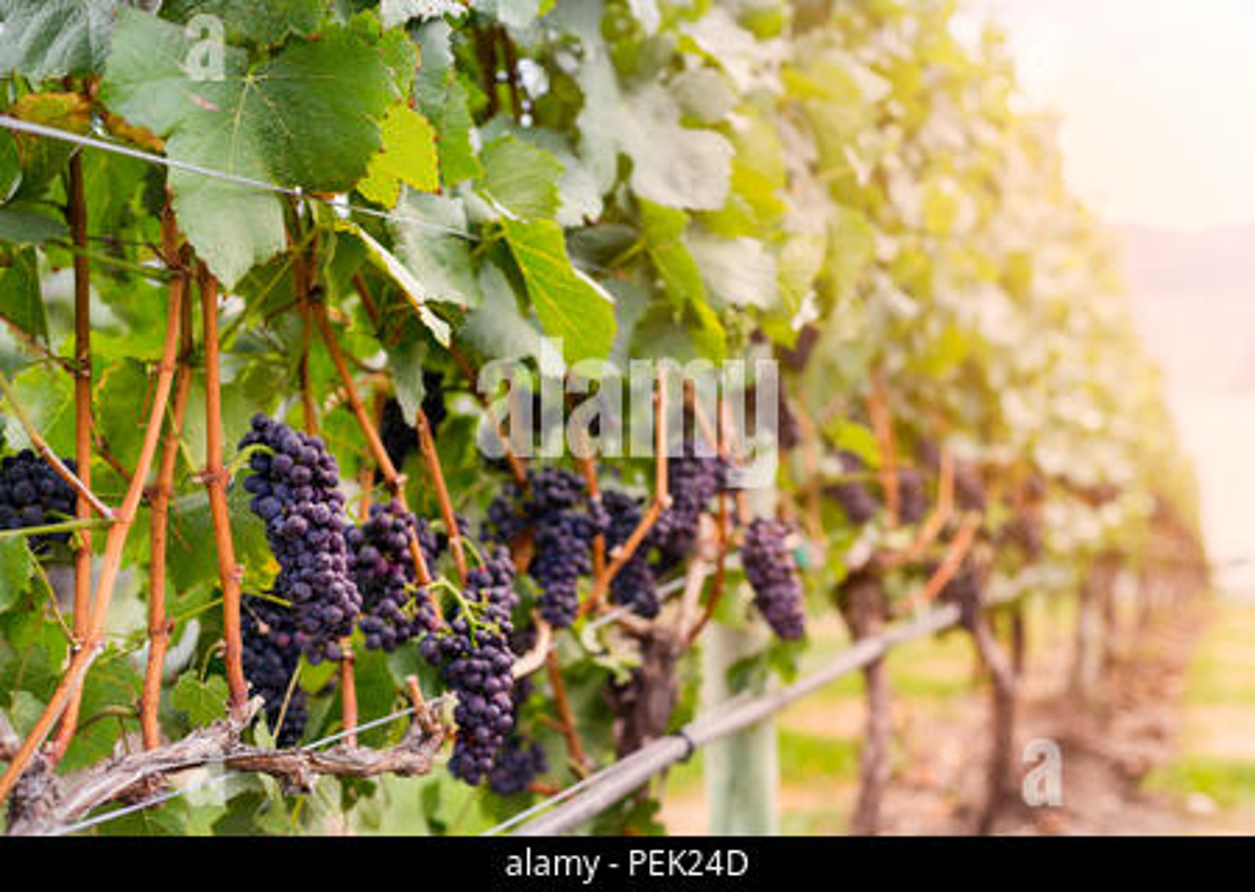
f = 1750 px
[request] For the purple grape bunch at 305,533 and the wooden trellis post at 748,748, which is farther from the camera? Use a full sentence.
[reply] Between the wooden trellis post at 748,748 and the purple grape bunch at 305,533, the one that lies farther from the camera is the wooden trellis post.
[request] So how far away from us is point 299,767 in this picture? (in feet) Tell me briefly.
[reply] The camera sees point 299,767 at a depth of 3.2 ft.
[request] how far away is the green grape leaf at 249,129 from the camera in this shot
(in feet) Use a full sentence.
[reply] From the look of it, the green grape leaf at 249,129 is 3.2 ft from the camera.
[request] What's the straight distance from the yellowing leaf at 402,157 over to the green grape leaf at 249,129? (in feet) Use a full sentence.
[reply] Between the yellowing leaf at 402,157 and the green grape leaf at 249,129, the distance is 0.3 ft.
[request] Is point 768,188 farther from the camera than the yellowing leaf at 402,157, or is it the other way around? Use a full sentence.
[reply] Of point 768,188 and the yellowing leaf at 402,157, the one farther from the camera is point 768,188.
